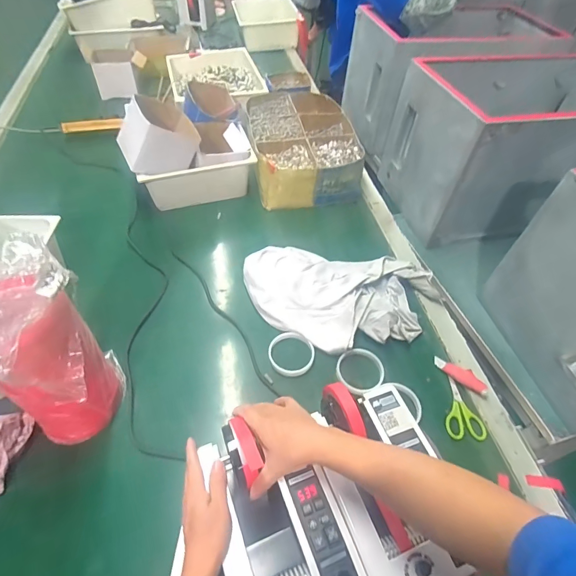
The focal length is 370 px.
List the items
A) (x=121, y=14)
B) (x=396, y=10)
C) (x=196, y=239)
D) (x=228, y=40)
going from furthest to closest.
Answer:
(x=228, y=40), (x=121, y=14), (x=396, y=10), (x=196, y=239)

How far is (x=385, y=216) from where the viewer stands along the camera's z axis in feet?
3.105

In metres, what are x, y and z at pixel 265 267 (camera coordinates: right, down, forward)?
(-0.046, -0.043, 0.754)

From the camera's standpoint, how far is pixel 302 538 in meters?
0.389

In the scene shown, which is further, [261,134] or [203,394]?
[261,134]

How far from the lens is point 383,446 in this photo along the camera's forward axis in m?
0.372

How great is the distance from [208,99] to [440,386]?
92.5 cm

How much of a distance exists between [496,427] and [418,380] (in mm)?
138

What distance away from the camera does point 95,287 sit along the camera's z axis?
2.388 ft

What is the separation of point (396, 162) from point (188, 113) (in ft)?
1.816

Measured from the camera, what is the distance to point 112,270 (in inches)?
30.51

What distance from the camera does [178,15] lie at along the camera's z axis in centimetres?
171.3

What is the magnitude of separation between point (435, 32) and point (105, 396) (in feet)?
4.782

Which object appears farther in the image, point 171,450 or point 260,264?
point 260,264

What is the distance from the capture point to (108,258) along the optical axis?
0.794m

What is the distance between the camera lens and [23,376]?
0.398 m

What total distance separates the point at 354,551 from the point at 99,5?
189.4 centimetres

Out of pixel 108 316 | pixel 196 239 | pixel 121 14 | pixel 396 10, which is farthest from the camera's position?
pixel 121 14

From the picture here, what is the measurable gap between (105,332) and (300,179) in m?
0.548

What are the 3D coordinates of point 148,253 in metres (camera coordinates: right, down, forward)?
(-0.316, -0.078, 0.837)

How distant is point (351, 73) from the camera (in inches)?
46.80

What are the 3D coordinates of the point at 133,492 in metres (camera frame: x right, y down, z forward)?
(-0.227, 0.301, 0.541)

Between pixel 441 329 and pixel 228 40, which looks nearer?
pixel 441 329
